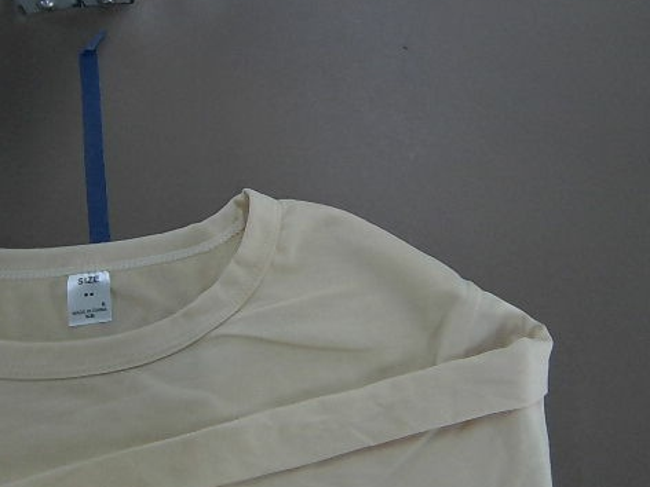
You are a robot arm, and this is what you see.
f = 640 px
real distance the surface at (528, 110) to the surface at (75, 19) ... 0.272 m
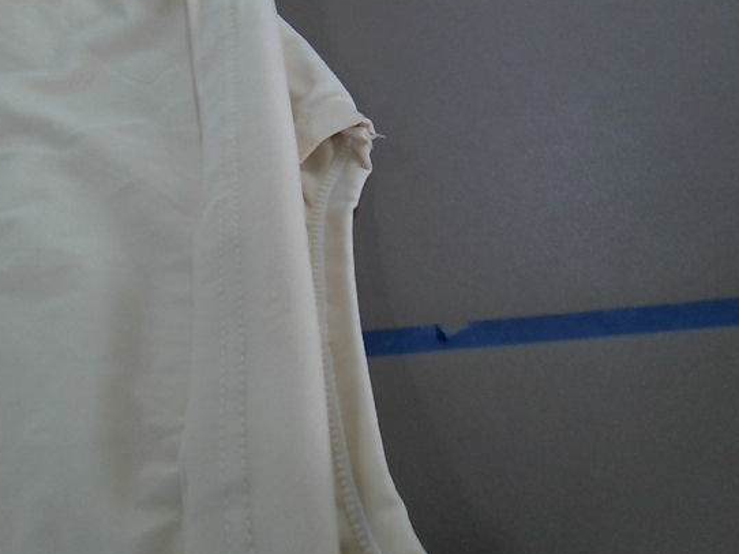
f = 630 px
real distance the surface at (689, 119) to the surface at (115, 277) ... 0.244 m
